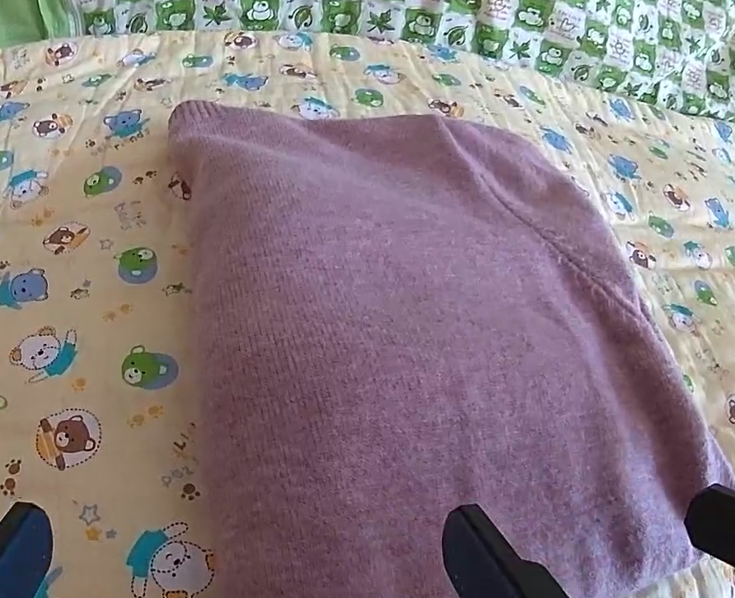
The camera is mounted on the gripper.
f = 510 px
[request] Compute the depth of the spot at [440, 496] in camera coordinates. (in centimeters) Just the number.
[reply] 15.0
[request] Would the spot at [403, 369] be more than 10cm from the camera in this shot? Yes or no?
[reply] Yes.
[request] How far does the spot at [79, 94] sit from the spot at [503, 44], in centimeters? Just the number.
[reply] 41.7
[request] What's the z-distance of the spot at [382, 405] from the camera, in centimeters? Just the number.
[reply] 15.7
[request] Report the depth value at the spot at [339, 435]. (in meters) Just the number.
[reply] 0.149
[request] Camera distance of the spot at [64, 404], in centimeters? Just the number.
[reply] 19.5
